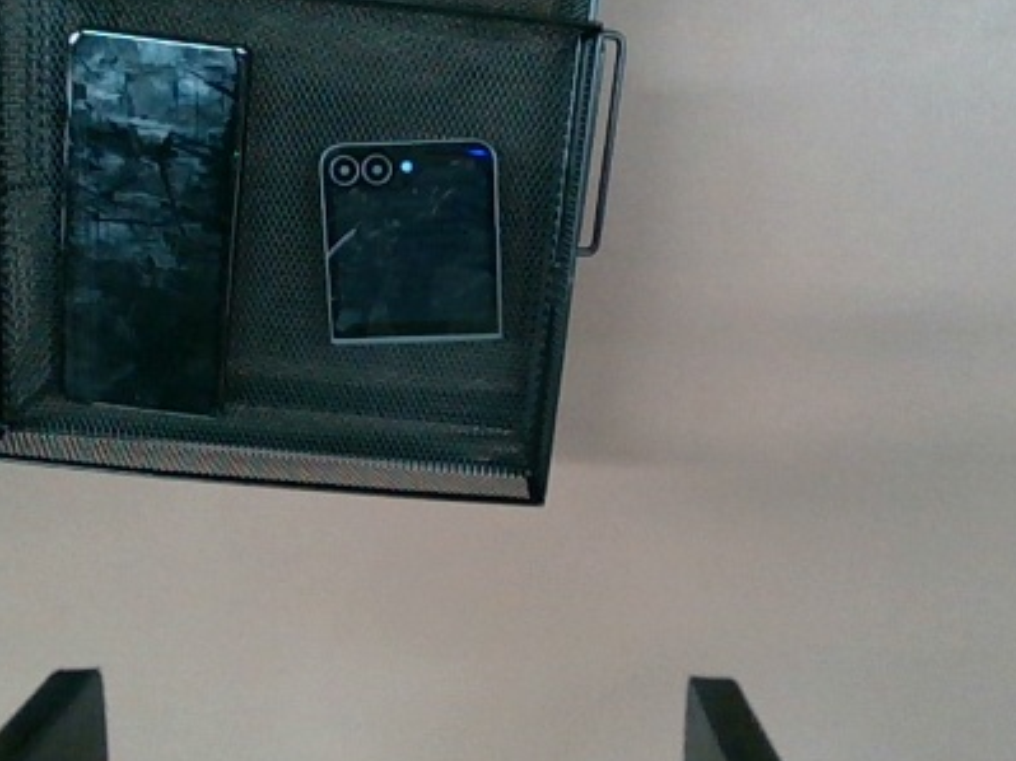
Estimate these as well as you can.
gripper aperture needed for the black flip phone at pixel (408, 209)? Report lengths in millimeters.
roughly 71 mm
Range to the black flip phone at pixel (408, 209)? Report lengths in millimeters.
About 400 mm from the camera.
